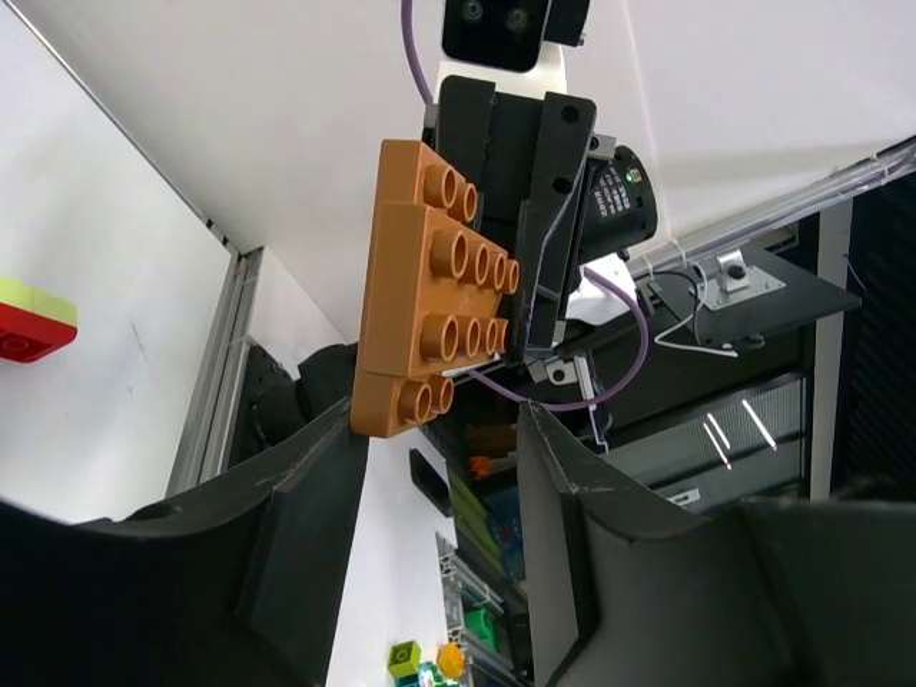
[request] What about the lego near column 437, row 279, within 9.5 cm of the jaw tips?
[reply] Yes.
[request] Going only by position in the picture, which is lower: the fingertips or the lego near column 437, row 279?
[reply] The fingertips.
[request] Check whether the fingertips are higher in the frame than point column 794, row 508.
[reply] Yes.
